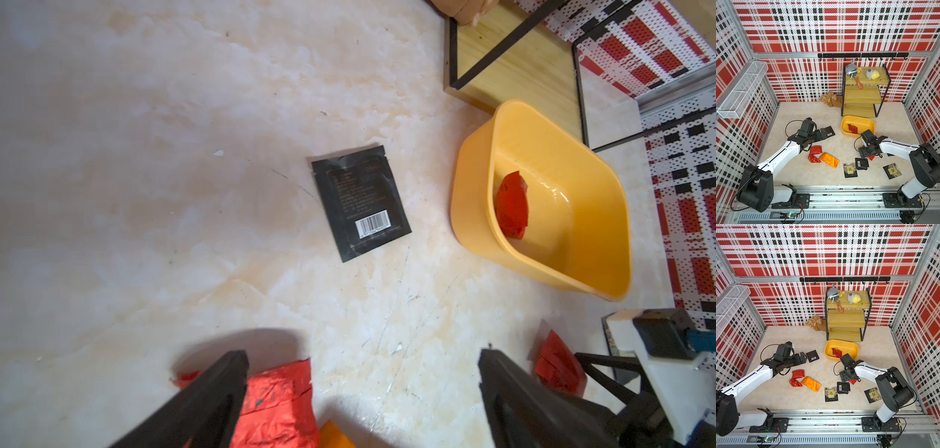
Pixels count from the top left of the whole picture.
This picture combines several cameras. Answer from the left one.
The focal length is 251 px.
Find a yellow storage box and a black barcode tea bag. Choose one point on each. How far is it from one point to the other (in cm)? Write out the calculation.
Yellow storage box: pixel (476, 163), depth ≈ 24.9 cm
Black barcode tea bag: pixel (360, 202), depth ≈ 23.7 cm
Difference in the image plane ≈ 12.0 cm
Depth difference = 24.9 - 23.7 = 1.2 cm
Total distance = √(difference in the image plane² + depth difference²) = √(12.0² + 1.2²) = 12.1 cm
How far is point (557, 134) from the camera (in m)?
0.294
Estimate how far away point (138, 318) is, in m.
0.164
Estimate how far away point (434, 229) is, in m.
0.275
